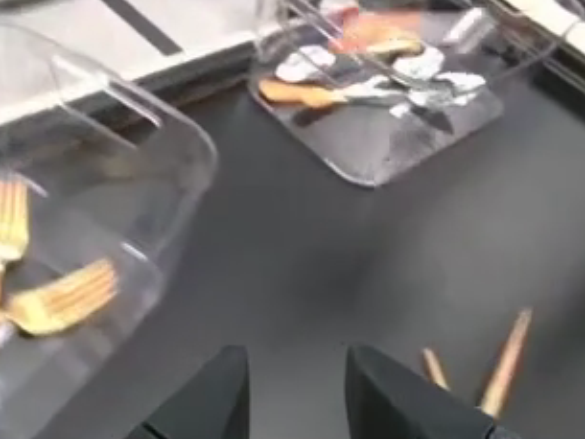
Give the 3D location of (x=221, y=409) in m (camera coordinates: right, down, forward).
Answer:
(-0.009, 0.024, 0.077)

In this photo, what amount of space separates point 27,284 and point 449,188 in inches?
13.05

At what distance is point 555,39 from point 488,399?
0.464 metres

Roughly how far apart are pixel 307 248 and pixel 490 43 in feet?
1.220

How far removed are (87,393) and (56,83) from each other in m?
0.228

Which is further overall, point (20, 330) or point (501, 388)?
point (501, 388)

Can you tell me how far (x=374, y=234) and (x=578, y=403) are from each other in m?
0.172

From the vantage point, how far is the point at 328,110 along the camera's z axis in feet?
1.740

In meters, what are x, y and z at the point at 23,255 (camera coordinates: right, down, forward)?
(-0.159, 0.021, 0.355)

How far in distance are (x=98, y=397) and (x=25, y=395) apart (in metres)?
0.037

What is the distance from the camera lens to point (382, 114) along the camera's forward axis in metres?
0.546

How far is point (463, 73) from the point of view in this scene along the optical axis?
59.9cm

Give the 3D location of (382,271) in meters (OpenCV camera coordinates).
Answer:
(0.061, 0.036, 0.435)

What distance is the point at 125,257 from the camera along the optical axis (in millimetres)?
380

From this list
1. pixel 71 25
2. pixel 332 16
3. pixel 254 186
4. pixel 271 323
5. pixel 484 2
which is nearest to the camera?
pixel 271 323

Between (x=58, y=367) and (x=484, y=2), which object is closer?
(x=58, y=367)

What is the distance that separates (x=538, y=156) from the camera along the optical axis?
1.894 feet

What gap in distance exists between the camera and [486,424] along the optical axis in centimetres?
7.5

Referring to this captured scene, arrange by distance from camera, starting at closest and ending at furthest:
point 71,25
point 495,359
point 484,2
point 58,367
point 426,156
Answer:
point 58,367, point 495,359, point 426,156, point 484,2, point 71,25

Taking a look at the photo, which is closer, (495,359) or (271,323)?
(271,323)

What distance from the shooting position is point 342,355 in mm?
379

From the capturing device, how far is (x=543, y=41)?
697mm

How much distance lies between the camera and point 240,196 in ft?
1.461
